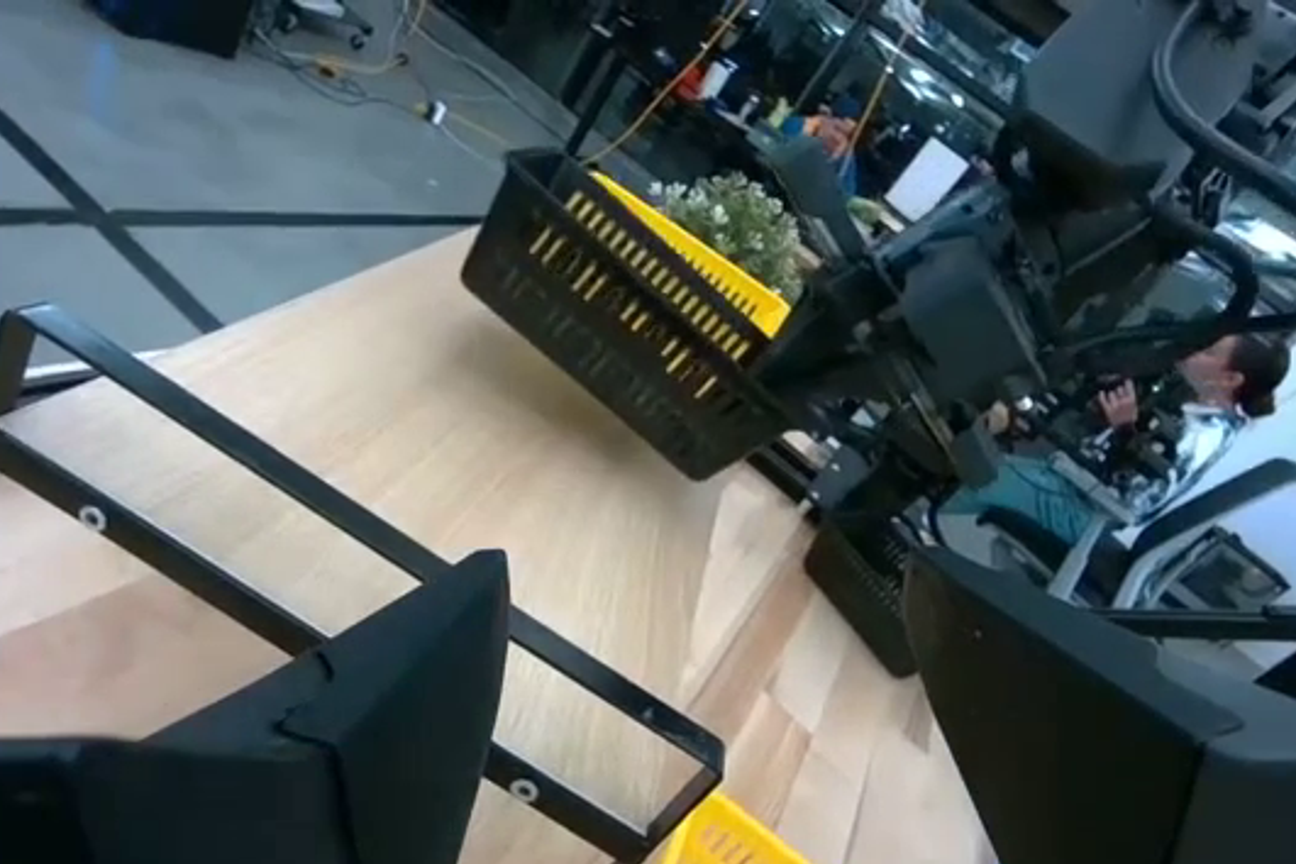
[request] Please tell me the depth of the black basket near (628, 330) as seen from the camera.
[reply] 33cm
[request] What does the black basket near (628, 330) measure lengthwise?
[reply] 15cm
